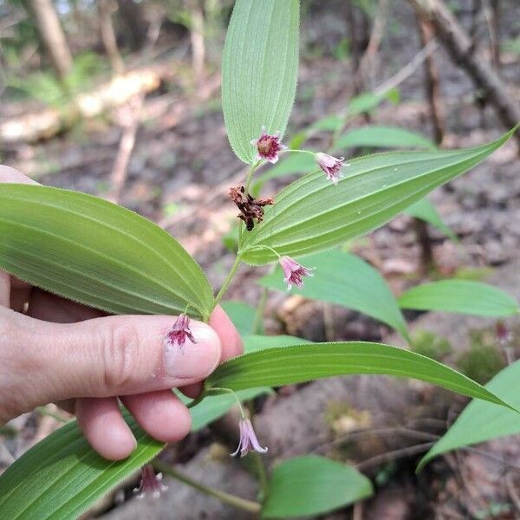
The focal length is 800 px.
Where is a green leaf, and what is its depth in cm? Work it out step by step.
Location: (338, 365)
Edge pixels: (221, 365), (510, 406)
Span in the image = sqrt((510 - 221)^2 + (406 - 365)^2) = 292 px
Real span: about 8.5 cm
Distance = focal length * real span / span in the image = 800 * 8.5 / 292 = 23.3 cm
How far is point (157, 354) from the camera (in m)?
0.266
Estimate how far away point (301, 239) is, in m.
0.256
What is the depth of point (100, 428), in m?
0.269
